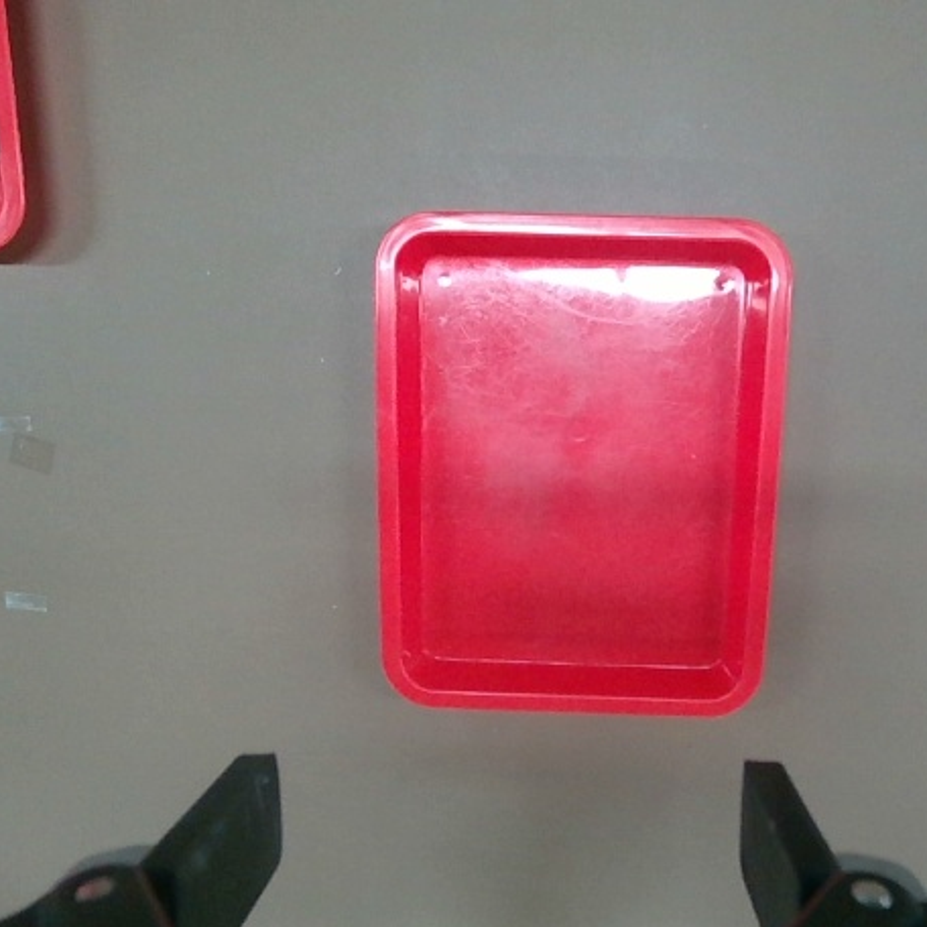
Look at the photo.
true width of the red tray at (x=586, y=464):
26.4 cm.
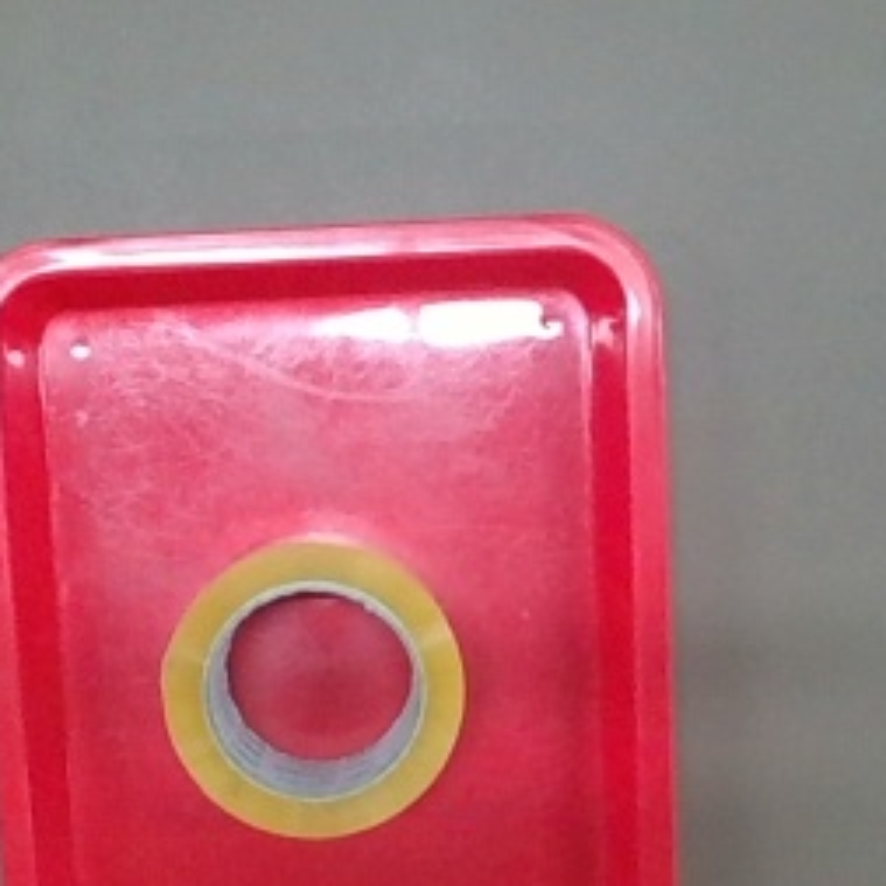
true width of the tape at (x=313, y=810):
11.3 cm.
